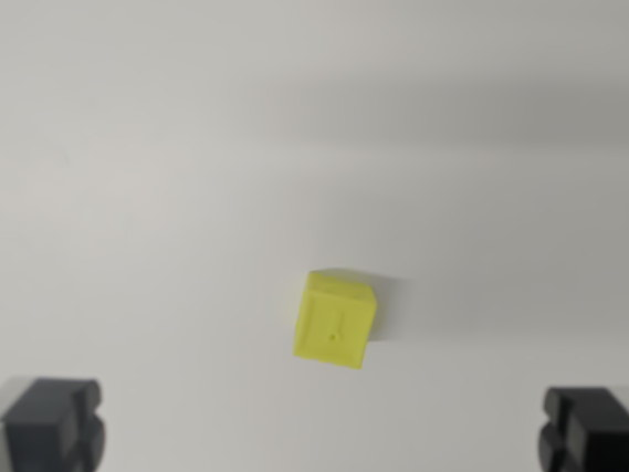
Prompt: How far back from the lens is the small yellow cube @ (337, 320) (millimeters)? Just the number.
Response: 421

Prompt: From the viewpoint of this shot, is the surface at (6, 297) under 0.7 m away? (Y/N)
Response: Y

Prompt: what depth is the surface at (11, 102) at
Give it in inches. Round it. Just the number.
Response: 17

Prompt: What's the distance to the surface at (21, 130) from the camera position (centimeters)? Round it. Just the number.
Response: 44

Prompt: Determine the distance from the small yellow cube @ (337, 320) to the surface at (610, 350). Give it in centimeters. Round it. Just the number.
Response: 25

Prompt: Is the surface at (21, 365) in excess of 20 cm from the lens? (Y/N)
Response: Y

